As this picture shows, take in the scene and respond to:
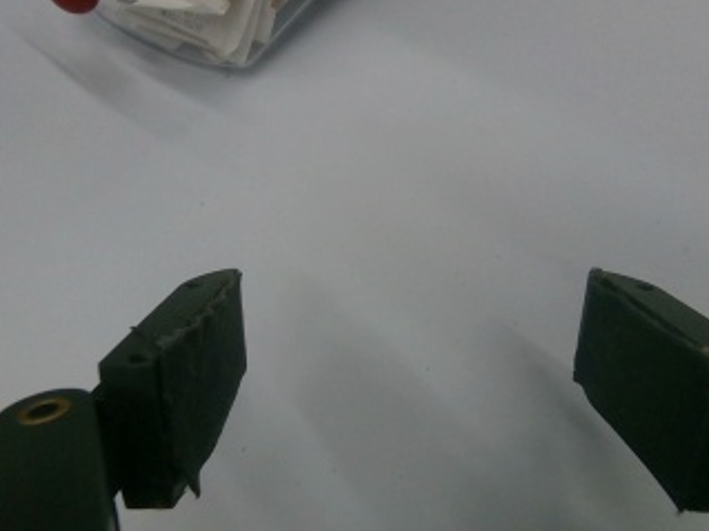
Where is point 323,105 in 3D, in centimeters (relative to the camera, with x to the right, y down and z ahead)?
(-1.1, -5.7, 17.2)

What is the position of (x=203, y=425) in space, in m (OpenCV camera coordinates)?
(-0.024, 0.025, 0.077)

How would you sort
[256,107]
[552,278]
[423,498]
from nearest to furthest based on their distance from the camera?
1. [423,498]
2. [552,278]
3. [256,107]

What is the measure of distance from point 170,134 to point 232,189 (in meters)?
0.04

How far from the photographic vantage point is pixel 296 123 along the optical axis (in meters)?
0.17

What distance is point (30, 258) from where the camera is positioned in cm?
15.4

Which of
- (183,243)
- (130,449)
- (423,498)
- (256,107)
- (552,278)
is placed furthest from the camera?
(256,107)

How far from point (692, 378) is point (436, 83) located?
134 millimetres

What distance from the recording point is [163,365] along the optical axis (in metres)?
0.07

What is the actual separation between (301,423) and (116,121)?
0.14 m

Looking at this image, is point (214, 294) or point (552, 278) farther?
point (552, 278)

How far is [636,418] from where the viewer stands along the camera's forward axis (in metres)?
0.08

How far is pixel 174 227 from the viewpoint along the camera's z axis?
0.501 feet

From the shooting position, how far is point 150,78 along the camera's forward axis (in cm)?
19.2

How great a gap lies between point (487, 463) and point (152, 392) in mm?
76

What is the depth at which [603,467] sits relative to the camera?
0.339 feet

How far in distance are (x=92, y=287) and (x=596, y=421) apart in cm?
14.1

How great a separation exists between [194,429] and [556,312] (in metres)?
0.09

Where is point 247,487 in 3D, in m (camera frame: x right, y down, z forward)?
(-0.024, 0.051, 0.111)

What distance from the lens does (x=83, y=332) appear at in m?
0.14

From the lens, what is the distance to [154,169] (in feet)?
0.55

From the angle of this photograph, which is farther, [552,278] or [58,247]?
[58,247]

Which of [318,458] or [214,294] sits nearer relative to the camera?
[214,294]
